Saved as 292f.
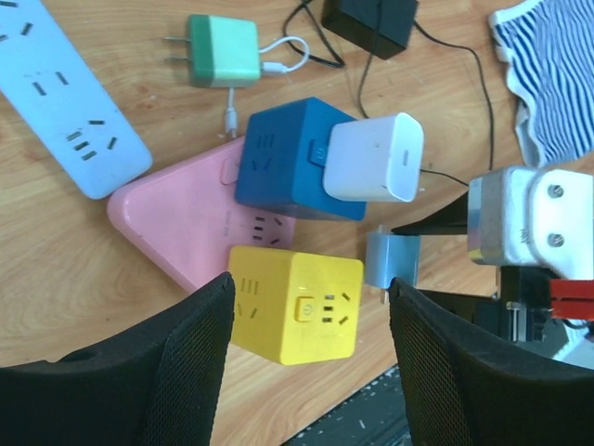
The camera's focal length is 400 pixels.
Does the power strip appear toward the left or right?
left
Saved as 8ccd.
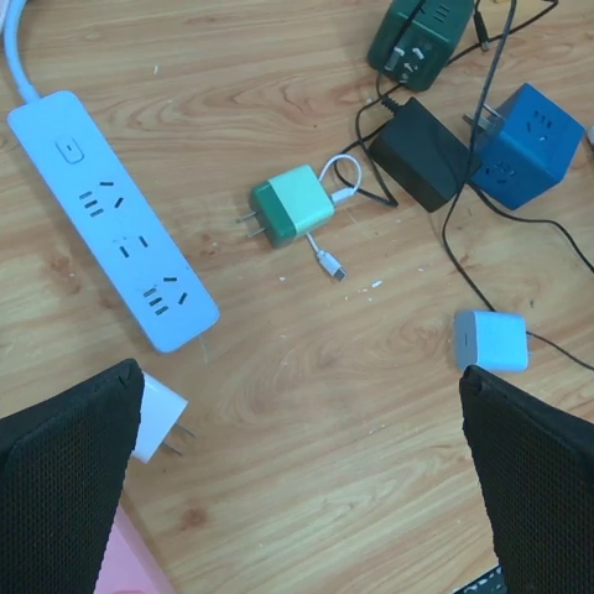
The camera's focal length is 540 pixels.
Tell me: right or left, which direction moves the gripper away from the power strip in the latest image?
right
